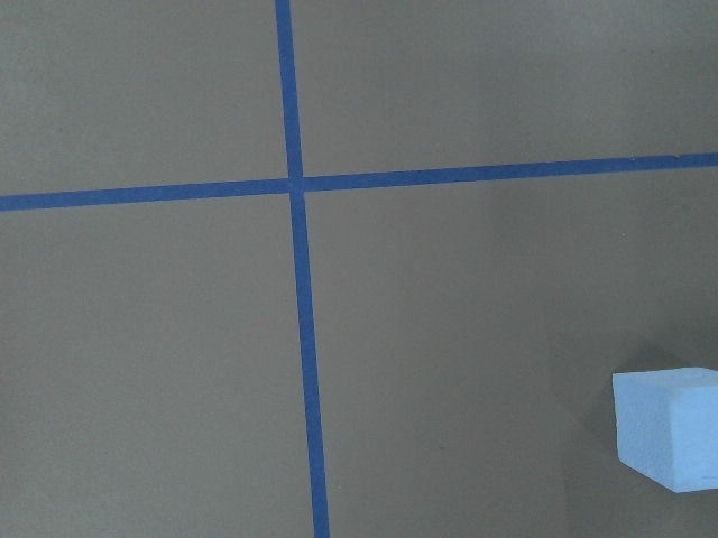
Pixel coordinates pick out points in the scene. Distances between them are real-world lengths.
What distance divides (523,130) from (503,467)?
23.2 cm

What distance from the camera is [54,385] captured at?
0.33 m

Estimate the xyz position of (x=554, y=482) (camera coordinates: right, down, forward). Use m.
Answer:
(0.134, 0.145, 0.355)

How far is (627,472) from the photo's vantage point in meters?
0.36

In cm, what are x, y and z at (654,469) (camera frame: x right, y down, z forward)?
(18.2, 12.2, 31.9)

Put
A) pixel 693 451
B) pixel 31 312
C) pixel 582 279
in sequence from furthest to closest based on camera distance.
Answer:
pixel 582 279 → pixel 31 312 → pixel 693 451

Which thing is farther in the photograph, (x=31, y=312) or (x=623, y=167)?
(x=623, y=167)

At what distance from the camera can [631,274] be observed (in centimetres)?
36.3

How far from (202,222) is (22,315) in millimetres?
127

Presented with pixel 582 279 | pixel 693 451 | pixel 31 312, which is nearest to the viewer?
pixel 693 451

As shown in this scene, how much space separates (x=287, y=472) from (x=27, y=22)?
340mm

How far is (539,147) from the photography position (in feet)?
1.19

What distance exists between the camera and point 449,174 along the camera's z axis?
356 millimetres

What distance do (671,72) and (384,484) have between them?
35.3cm

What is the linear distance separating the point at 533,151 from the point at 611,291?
0.367ft

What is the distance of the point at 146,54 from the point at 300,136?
11.4cm

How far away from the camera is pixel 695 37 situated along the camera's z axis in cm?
37.3

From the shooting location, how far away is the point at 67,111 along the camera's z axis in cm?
33.7

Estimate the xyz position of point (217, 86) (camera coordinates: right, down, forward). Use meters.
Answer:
(-0.094, -0.122, 0.345)

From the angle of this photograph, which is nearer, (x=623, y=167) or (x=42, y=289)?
(x=42, y=289)

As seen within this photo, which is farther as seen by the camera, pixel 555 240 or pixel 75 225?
pixel 555 240

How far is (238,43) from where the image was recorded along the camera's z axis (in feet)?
1.14

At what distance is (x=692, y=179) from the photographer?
0.37m
